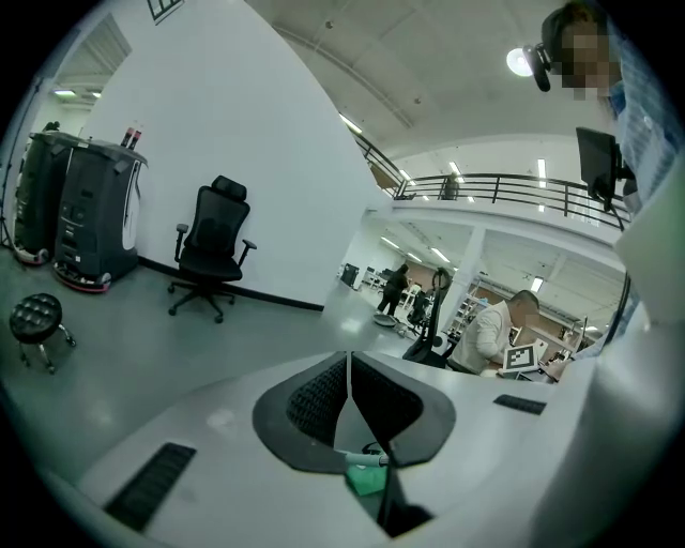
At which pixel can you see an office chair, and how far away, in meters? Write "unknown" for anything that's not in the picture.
(211, 249), 1.3 m
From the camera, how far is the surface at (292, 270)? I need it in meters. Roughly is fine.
Roughly 2.0 m
